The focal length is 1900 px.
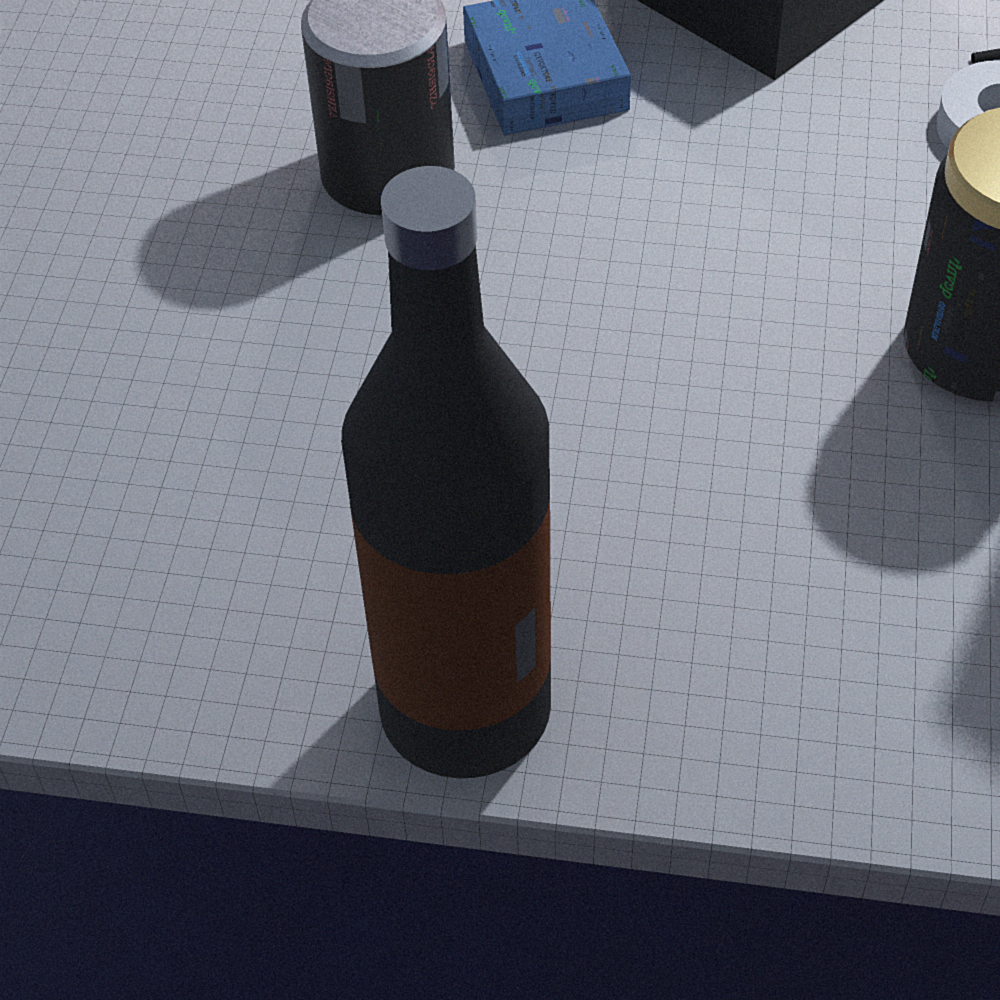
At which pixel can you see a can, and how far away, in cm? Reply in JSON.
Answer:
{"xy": [377, 93], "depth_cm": 95.6}

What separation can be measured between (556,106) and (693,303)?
156 millimetres

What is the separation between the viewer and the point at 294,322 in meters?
0.982

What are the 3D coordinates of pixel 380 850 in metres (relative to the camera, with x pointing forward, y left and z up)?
(1.755, 0.110, -0.324)

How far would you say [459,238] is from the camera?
0.599 metres

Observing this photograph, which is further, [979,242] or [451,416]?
[979,242]

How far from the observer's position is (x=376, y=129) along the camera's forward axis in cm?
97.5

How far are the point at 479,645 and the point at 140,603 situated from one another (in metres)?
0.211

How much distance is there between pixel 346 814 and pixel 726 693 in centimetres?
17.5

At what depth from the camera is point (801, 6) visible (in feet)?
3.488

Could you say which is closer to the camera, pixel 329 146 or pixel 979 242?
pixel 979 242

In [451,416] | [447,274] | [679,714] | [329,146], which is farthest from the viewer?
[329,146]

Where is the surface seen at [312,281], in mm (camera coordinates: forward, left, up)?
(1000, 99, 115)

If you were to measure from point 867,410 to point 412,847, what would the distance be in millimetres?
935

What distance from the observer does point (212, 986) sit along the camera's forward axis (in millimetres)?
1677

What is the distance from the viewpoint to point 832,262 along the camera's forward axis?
99.9 centimetres

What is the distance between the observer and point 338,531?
2.946 ft

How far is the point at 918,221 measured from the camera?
1.017m
